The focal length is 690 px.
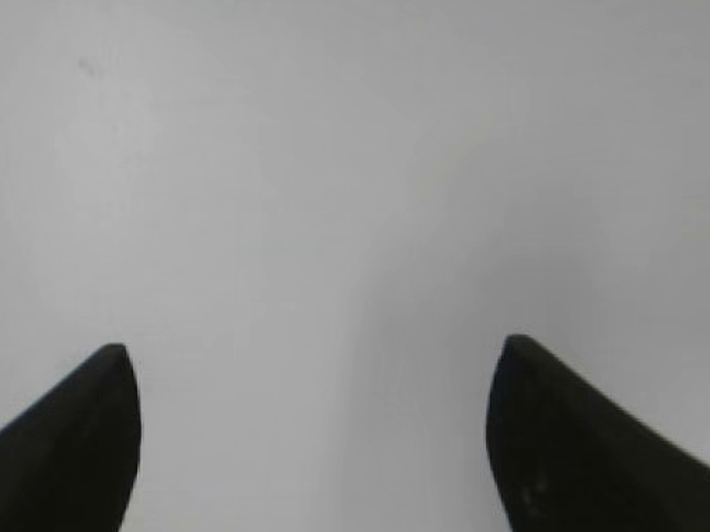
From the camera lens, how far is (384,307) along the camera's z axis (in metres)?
0.370

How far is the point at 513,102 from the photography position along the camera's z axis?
36.4 centimetres

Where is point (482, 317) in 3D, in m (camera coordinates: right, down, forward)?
(0.069, 0.028, 0.376)

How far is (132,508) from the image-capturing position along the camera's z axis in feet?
1.215

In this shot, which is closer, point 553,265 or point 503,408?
point 503,408

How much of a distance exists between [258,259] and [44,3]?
16.6cm

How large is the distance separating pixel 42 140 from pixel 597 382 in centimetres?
32.1

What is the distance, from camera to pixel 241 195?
356mm

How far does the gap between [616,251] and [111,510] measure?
12.95 inches

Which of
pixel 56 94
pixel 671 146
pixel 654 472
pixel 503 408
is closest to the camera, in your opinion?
pixel 654 472

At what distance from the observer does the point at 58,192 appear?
34.8cm

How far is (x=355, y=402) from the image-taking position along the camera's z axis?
375 mm

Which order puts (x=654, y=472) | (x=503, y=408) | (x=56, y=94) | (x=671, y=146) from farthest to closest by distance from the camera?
(x=671, y=146) > (x=56, y=94) > (x=503, y=408) > (x=654, y=472)

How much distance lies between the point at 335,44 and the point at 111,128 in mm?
123

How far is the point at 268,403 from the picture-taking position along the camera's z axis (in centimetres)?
37.0

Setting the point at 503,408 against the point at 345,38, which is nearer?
the point at 503,408

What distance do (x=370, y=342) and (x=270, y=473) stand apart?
9.0cm

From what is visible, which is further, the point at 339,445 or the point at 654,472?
the point at 339,445

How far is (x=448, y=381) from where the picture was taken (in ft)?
1.240

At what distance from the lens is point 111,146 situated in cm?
34.8

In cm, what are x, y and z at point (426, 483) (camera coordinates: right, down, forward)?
(3.9, 12.0, 38.3)

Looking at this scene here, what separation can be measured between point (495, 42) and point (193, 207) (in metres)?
0.179

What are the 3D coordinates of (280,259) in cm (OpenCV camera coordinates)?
(-3.9, -0.3, 36.2)
